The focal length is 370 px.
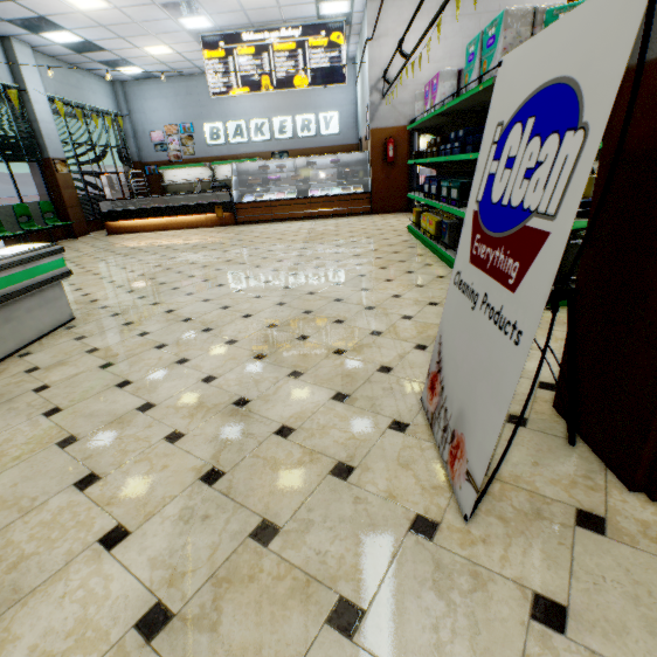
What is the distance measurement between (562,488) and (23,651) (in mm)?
2013

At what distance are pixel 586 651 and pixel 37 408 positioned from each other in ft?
9.96

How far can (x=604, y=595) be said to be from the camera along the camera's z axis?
1.19 m

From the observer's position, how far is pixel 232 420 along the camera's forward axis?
2192 mm

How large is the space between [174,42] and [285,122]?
4789 millimetres

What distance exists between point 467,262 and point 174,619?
178 cm

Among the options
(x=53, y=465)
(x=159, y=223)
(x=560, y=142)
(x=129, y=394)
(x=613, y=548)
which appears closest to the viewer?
(x=560, y=142)

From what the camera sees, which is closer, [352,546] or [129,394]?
[352,546]

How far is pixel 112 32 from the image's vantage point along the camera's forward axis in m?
9.64

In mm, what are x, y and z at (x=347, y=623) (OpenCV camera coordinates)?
(60, 923, 1168)

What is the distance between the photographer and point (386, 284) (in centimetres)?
445

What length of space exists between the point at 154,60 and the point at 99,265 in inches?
365

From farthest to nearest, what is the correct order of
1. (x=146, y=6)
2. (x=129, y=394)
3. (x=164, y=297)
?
1. (x=146, y=6)
2. (x=164, y=297)
3. (x=129, y=394)

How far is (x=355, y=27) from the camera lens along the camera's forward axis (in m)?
10.8

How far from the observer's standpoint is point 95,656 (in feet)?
3.71

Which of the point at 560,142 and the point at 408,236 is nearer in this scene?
the point at 560,142

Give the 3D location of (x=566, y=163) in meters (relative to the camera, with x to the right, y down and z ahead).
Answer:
(0.67, -0.47, 1.06)

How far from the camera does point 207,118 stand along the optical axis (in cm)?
1470

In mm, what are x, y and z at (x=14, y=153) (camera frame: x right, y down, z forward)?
(-7932, -4417, 9392)

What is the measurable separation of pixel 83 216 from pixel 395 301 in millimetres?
11839

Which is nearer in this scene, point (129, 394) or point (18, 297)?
point (129, 394)

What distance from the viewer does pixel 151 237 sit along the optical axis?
1001cm

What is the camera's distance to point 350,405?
225 cm
